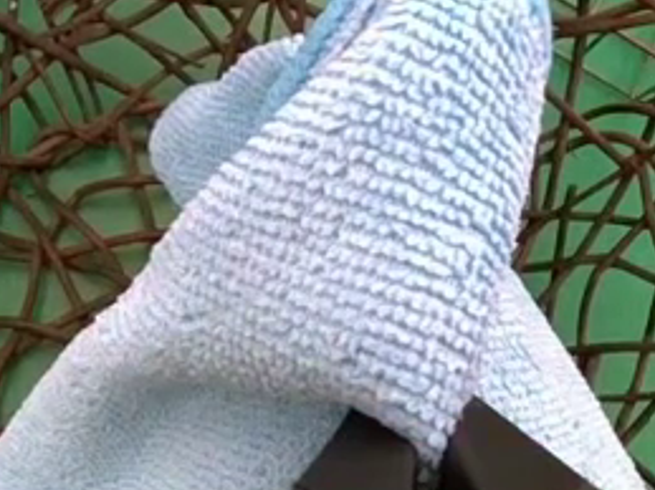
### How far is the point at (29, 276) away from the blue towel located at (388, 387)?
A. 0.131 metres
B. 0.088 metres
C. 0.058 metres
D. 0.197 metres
D. 0.197 metres

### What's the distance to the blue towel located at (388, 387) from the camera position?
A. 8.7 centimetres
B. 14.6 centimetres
A. 8.7 centimetres

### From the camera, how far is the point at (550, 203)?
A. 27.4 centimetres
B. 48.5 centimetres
A. 27.4 centimetres

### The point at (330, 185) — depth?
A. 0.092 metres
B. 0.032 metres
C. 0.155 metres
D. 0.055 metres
A. 0.092 metres

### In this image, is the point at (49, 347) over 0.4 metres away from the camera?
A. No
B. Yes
A. No

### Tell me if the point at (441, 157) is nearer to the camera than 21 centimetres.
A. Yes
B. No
A. Yes

